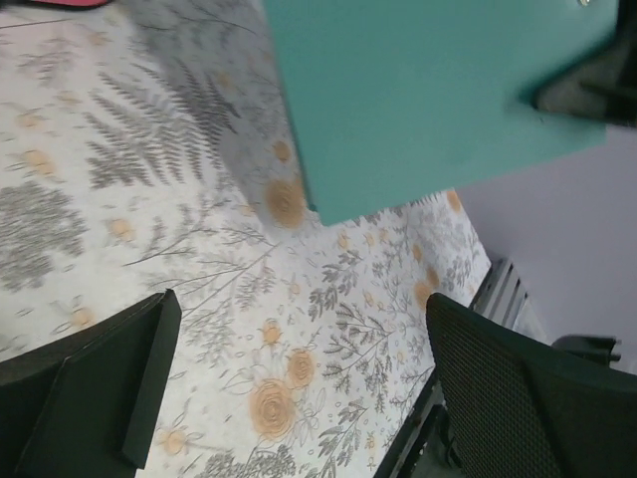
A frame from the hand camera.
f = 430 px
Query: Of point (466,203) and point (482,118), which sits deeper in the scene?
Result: Point (466,203).
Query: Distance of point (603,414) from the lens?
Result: ~6.0 cm.
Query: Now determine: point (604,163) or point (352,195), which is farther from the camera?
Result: Point (604,163).
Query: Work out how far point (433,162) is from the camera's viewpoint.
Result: ~31.2 cm.
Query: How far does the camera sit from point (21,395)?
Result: ~6.6 cm.
